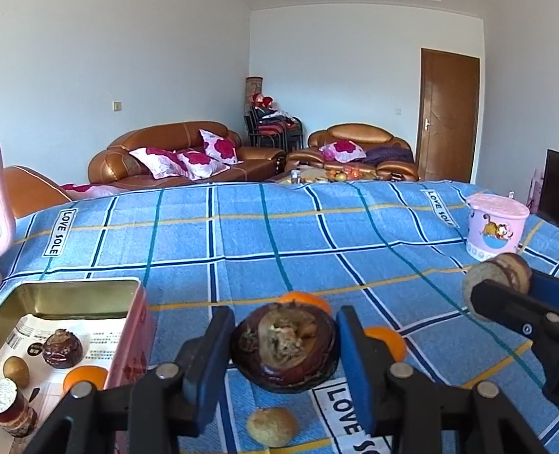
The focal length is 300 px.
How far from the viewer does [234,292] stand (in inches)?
11.45

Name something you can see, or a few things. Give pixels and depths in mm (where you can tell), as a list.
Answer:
- kiwi-like fruit [17,371]
- pink lidded tub [495,225]: 327 mm
- cloth-covered table [245,237]: 376 mm
- small tan round fruit [272,427]: 137 mm
- dark brown mangosteen [285,354]: 95 mm

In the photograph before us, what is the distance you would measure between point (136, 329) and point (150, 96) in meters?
3.085

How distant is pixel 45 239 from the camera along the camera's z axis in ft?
1.102

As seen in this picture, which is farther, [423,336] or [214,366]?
[423,336]

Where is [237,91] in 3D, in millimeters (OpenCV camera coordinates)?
(-618, -2011, 4056)

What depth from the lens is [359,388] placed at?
7.6cm

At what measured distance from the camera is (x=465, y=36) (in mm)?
2962

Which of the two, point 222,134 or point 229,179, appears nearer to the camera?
point 229,179

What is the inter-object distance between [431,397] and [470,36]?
4.799 m

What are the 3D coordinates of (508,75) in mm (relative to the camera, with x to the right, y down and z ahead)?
(2754, -1890, 2460)

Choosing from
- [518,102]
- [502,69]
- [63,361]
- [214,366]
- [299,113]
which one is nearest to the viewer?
[214,366]

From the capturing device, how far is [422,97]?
3536 mm

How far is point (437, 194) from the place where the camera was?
493mm

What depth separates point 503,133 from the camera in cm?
277.7

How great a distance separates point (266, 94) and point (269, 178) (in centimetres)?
187.2

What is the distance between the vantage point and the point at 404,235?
1.359 ft

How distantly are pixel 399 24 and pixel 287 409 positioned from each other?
464.7cm
